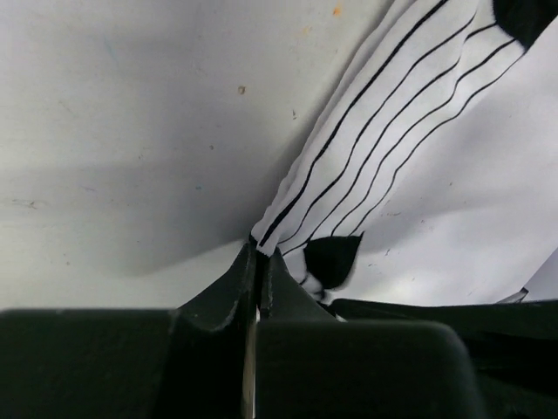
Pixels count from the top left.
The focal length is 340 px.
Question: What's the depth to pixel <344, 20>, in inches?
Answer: 5 in

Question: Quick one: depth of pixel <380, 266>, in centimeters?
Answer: 26 cm

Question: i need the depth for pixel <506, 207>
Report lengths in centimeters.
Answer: 32 cm

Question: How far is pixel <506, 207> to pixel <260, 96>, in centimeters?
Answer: 30 cm

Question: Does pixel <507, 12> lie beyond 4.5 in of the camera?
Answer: yes

